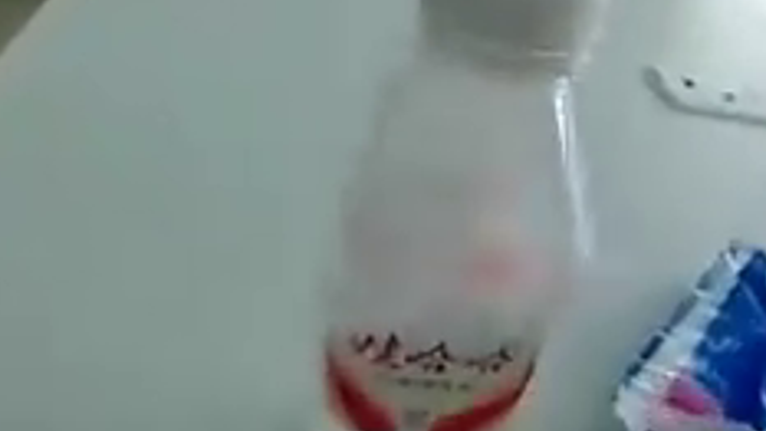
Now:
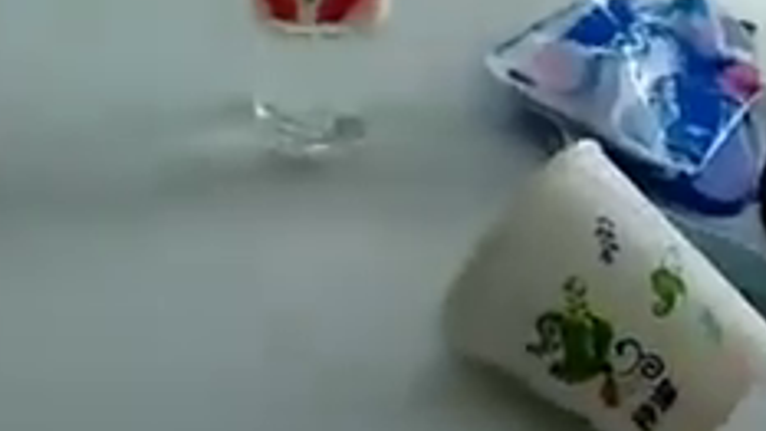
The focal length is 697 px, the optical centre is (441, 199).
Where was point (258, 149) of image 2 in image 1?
out of view
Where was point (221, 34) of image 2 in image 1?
[261, 292]
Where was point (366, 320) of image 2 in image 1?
out of view
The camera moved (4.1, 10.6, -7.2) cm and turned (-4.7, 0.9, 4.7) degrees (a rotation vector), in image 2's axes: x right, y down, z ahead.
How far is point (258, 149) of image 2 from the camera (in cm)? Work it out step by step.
Match in image 1: out of view, so can't triangulate
Depth ≈ 27.8 cm
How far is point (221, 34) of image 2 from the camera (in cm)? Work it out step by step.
Match in image 1: (261, 292)
Lens distortion: too large to triangulate
Depth ≈ 34.0 cm
